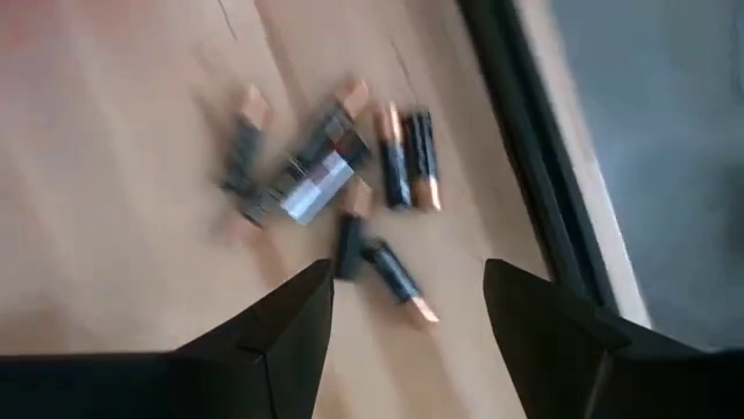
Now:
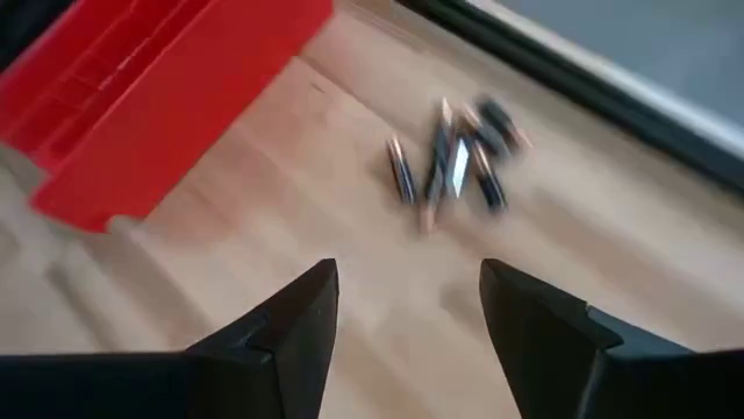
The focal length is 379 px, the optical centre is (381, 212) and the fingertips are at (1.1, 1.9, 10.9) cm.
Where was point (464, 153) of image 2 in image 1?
[344, 172]
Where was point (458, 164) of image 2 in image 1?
[326, 181]
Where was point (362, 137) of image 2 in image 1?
[225, 52]
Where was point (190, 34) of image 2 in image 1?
out of view
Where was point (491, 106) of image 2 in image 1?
[418, 123]
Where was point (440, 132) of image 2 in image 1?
[334, 115]
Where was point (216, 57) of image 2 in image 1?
out of view
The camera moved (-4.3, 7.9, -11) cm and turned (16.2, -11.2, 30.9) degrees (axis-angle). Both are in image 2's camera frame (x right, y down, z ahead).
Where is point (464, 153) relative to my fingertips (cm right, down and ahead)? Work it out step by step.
Match in image 1: (344, 172)
Lens distortion: small
Without the rotation = (344, 172) rotated by (-16.2, 11.2, -30.9) degrees = (429, 280)
Disparity in y = 280 − 153 = 127 px
Pixels from centre = 280 − 212 = 68 px
Depth = (focal length × move down − pixels from centre × move ahead) / disparity = (379 × 7.9 − 68 × (-11)) / 127 = (2994.1 − (-748)) / 127 = 3742.1 / 127 = 29.5 cm
Right of the camera = (x − centre x) × depth / focal length = (464 − 381) × 29.5 / 379 = 6.5 cm
Down from the camera = (y − centre y) × depth / focal length = (153 − 212) × 29.5 / 379 = -4.6 cm
Offset = (right, down, depth) − fingertips = (6.5, -4.6, 29.5) − (1.1, 1.9, 10.9) = (5.4, -6.5, 18.6) cm
Between the fingers? no
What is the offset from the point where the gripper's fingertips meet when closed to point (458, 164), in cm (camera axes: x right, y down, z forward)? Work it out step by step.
Match in image 1: (326, 181)
Lens distortion: small
Without the rotation = (326, 181) rotated by (-16.2, 11.2, -30.9) degrees = (418, 298)
Disparity in y = 298 − 164 = 134 px
Pixels from centre = 298 − 212 = 86 px
Depth = (focal length × move down − pixels from centre × move ahead) / disparity = (379 × 7.9 − 86 × (-11)) / 134 = (2994.1 − (-946)) / 134 = 3940.1 / 134 = 29.4 cm
Right of the camera = (x − centre x) × depth / focal length = (458 − 381) × 29.4 / 379 = 6.0 cm
Down from the camera = (y − centre y) × depth / focal length = (164 − 212) × 29.4 / 379 = -3.7 cm
Offset = (right, down, depth) − fingertips = (6.0, -3.7, 29.4) − (1.1, 1.9, 10.9) = (4.9, -5.6, 18.5) cm
Between the fingers? no
